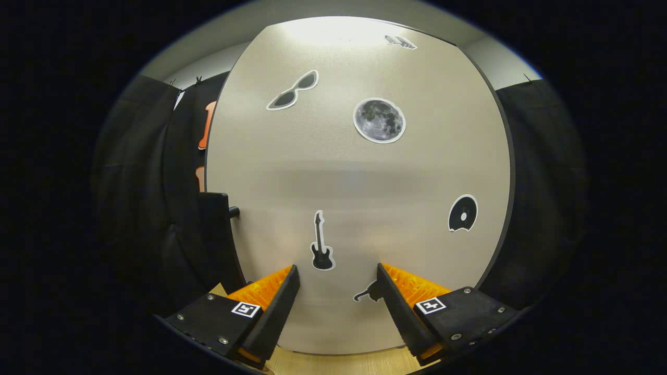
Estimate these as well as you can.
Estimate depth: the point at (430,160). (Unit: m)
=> 0.137
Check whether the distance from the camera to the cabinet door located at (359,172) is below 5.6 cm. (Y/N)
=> N.
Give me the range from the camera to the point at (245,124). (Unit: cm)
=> 12.9
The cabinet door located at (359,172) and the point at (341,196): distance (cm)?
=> 2.7
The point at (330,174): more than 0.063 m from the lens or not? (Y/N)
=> Y.
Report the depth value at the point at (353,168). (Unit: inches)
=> 5.3
